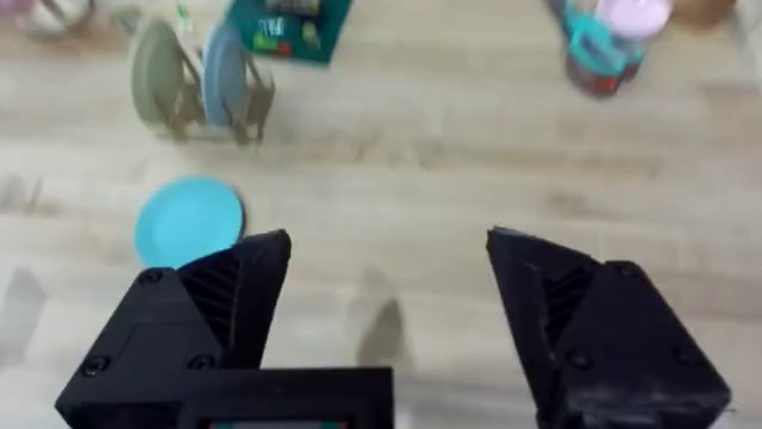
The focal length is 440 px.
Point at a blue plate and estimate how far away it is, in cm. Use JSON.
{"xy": [188, 225], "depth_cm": 45.9}
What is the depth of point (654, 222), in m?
0.431
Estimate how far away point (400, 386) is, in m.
0.391
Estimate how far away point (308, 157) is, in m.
0.486
